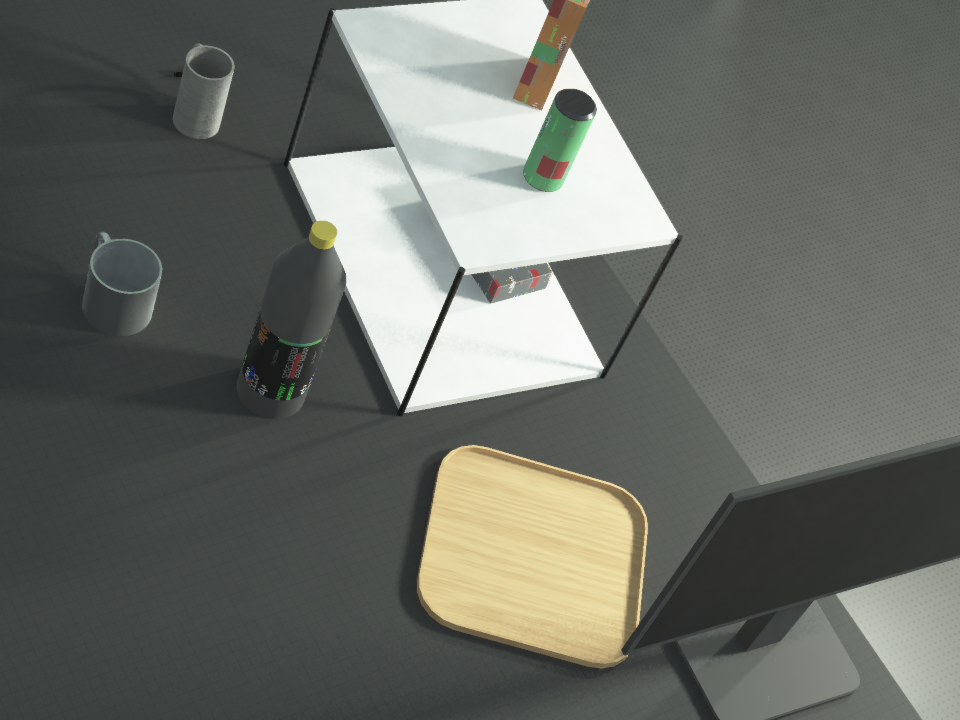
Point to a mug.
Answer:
[203, 91]

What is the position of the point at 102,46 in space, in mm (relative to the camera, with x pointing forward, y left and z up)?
(2656, 534, 444)

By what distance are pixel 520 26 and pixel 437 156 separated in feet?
0.962

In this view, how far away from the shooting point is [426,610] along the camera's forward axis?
2.236 m

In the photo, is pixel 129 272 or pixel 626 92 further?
pixel 626 92

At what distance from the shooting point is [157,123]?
259.6 centimetres

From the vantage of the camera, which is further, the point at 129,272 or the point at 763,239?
the point at 763,239

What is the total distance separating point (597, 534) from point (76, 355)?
68.8cm

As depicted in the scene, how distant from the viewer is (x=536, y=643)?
225.0 cm

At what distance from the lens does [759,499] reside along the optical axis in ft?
6.226

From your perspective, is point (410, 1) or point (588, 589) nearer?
point (588, 589)

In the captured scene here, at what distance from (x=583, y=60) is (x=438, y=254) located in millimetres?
1688

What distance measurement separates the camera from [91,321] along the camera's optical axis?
2.349m

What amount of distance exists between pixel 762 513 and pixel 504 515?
1.623 ft

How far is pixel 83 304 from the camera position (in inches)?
92.77

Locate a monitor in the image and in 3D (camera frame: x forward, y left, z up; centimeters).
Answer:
[794,567], at (211.1, -35.4, -23.3)

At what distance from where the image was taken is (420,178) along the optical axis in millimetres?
2260

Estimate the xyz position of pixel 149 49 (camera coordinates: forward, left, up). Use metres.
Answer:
(2.679, 0.472, 0.443)

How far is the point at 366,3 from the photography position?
287.2cm
